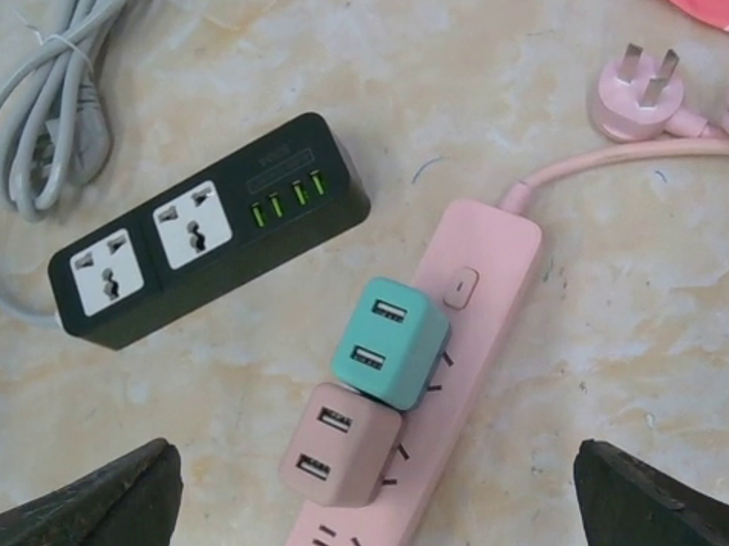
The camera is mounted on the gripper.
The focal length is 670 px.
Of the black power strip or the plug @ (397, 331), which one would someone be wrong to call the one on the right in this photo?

The black power strip

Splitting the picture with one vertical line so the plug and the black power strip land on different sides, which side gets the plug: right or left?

Right

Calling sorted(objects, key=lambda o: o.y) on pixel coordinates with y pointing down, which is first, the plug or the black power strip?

The black power strip

